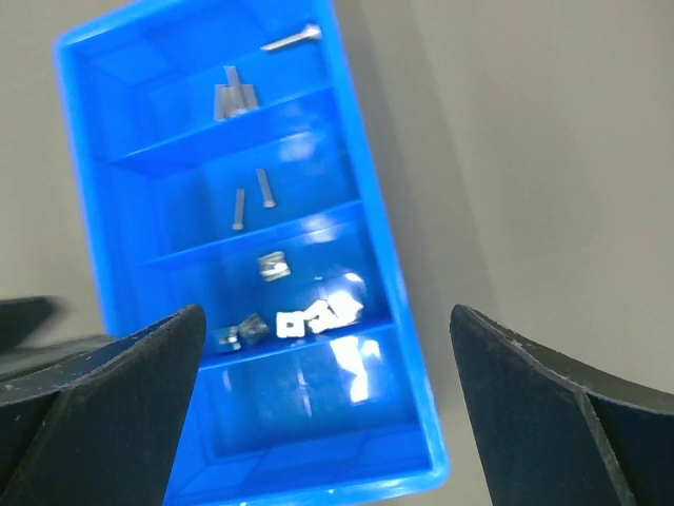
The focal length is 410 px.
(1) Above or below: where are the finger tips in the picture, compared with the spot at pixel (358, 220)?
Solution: Below
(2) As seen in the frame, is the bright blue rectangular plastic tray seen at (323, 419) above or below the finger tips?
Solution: Below
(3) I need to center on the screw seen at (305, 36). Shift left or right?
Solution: Left
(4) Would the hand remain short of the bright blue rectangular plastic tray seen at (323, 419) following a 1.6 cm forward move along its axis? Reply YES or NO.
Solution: YES
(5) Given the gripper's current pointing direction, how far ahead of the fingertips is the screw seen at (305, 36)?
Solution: 10.8 in
